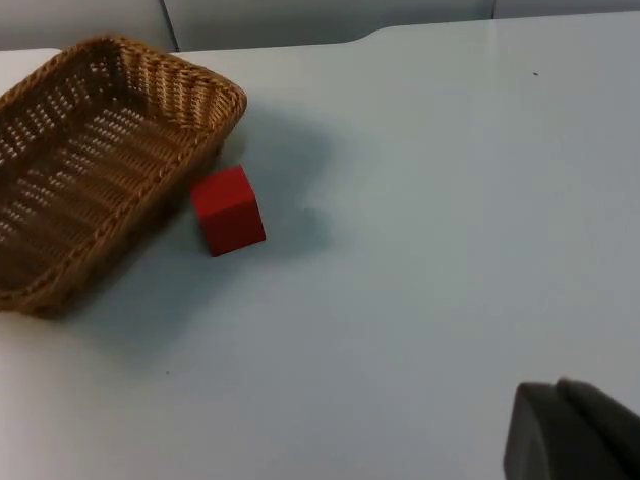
Estimate the distance from the camera to the cube at pixel (227,212). Report lengths in cm. Digits only.

49.5

Say the depth of the basket at pixel (177,69). Report lengths in cm. Digits only.

59.9

between the spot at (206,28) and the spot at (23,346) which is further from camera

spot at (206,28)

Distance from camera: which is greater, the spot at (243,256) or the spot at (368,138)?

spot at (368,138)

Looking at this photo, what's the depth of the spot at (187,410)? Report lengths in cm. Digits only.

42.8

